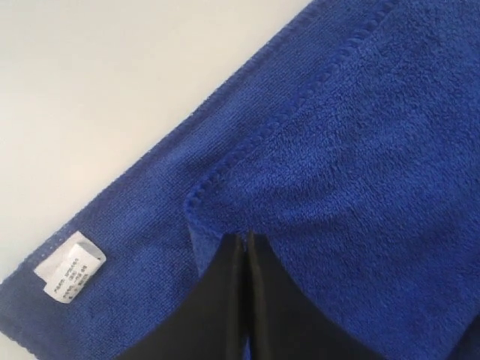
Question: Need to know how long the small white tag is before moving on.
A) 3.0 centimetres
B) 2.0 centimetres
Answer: A) 3.0 centimetres

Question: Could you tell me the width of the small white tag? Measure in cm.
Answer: 2.0 centimetres

